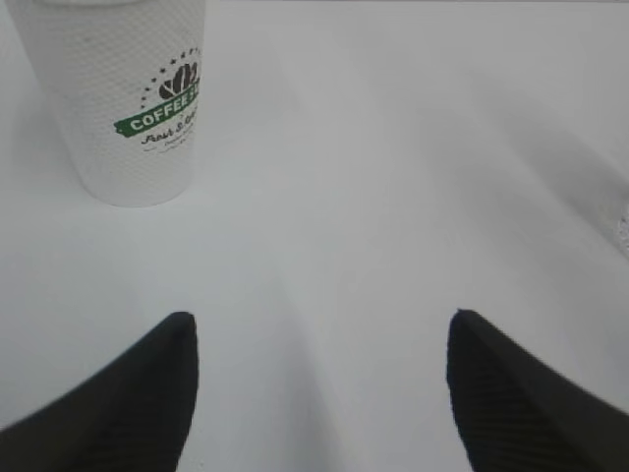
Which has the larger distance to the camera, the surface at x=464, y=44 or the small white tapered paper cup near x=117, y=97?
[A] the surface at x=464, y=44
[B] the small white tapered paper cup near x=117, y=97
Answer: [A] the surface at x=464, y=44
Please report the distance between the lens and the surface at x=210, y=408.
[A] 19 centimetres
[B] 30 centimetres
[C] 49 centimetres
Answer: [A] 19 centimetres
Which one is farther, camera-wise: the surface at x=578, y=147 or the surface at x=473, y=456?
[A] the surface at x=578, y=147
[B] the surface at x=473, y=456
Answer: [A] the surface at x=578, y=147
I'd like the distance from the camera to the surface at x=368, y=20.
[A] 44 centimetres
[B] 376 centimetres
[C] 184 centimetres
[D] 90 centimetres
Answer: [A] 44 centimetres
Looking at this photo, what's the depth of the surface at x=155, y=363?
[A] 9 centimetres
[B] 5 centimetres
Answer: [A] 9 centimetres
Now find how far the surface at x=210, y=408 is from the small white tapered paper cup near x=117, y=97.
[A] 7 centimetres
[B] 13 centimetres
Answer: [B] 13 centimetres
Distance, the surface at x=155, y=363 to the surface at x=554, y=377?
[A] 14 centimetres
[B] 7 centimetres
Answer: [B] 7 centimetres
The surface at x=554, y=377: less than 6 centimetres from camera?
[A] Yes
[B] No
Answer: [B] No
